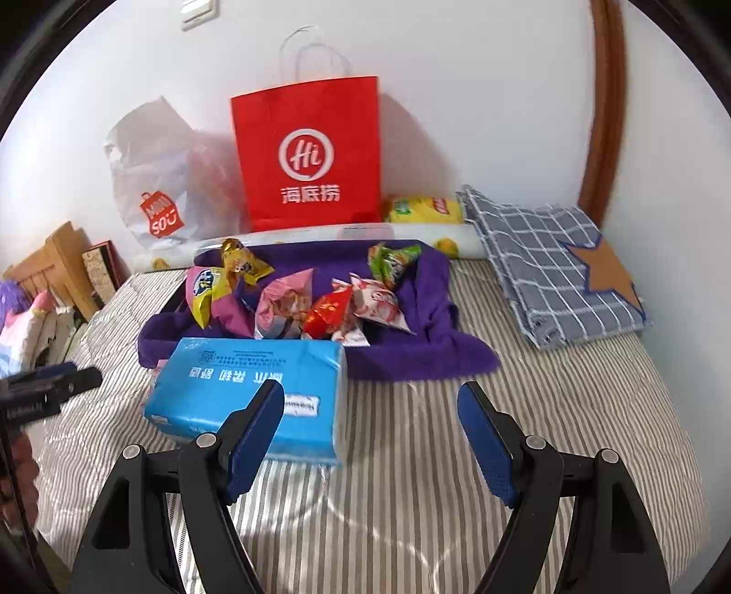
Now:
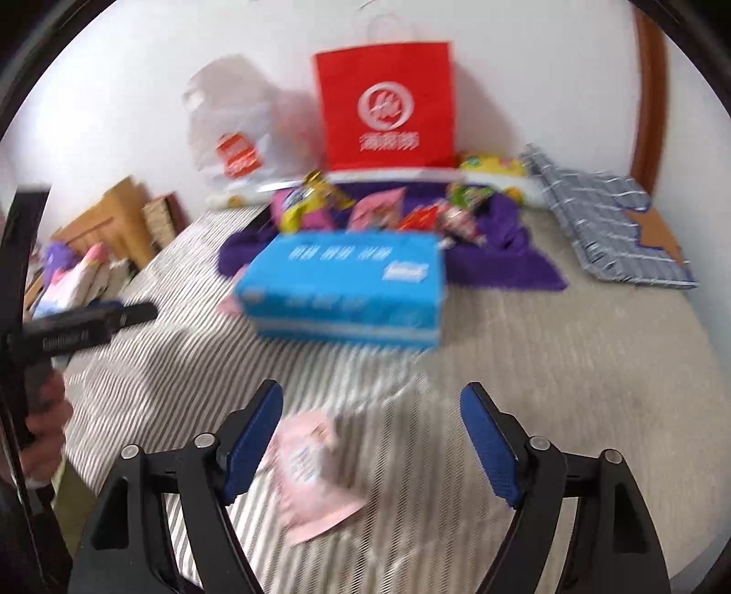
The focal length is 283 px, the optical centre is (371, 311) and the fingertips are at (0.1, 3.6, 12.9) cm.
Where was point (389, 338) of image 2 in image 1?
[294, 459]
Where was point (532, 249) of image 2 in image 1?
[458, 330]
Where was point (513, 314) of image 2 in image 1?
[435, 409]
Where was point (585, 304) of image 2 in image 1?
[520, 382]
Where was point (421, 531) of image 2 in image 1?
out of view
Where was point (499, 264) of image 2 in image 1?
[417, 358]
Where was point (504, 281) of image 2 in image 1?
[425, 373]
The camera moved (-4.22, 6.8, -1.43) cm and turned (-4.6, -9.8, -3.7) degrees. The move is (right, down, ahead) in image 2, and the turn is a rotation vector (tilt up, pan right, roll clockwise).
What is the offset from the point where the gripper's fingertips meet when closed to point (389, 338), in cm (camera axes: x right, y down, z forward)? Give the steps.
Same point in image 1: (294, 459)
Lens distortion: too large to triangulate
Depth ≈ 20.3 cm
Right of the camera = (x − centre x) × depth / focal length = (389 − 371) × 20.3 / 283 = 1.3 cm
Down from the camera = (y − centre y) × depth / focal length = (338 − 311) × 20.3 / 283 = 1.9 cm
From the fingertips = (right, down, depth) − fingertips = (1.3, 1.9, 20.3) − (0.1, 3.6, 12.9) = (1.2, -1.7, 7.4) cm
Is that point where the fingertips would close? no
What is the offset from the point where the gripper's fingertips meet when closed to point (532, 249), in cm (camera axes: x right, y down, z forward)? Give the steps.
Same point in image 1: (458, 330)
Lens distortion: too large to triangulate
Depth ≈ 23.7 cm
Right of the camera ≈ 15.5 cm
Down from the camera ≈ -6.0 cm
From the fingertips = (right, down, depth) − fingertips = (15.5, -6.0, 23.7) − (0.1, 3.6, 12.9) = (15.4, -9.6, 10.8) cm
Is that point where the fingertips would close? no
